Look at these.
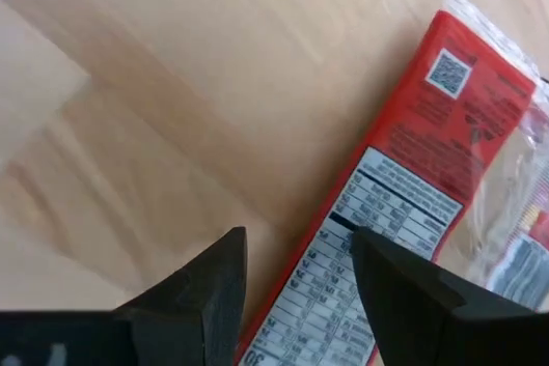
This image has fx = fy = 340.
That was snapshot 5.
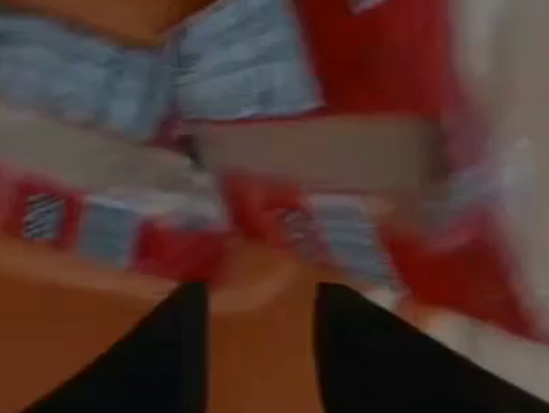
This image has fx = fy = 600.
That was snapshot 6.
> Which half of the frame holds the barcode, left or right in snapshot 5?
right
